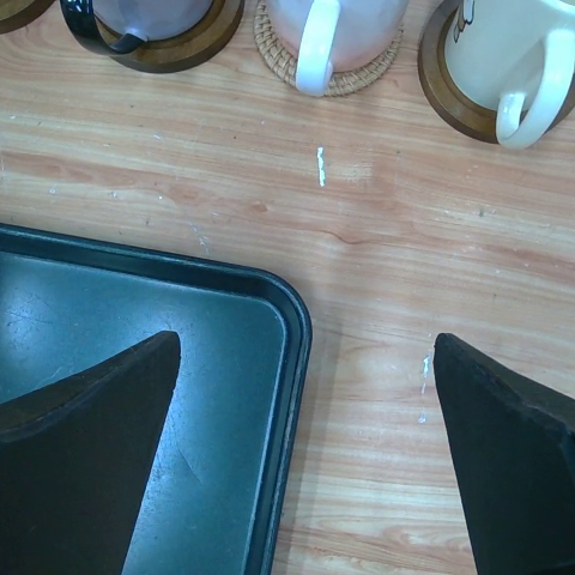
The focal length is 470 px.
Can you confirm the jaws are lined up with the brown coaster @ (x=470, y=119) to within 2 inches?
Answer: No.
Can you confirm the jaws are lined up with the cup @ (x=515, y=53) to within 2 inches?
Answer: No.
How far away from the viewer does the cup @ (x=515, y=53) sit? Reply in plain English.
Answer: About 9.5 inches.
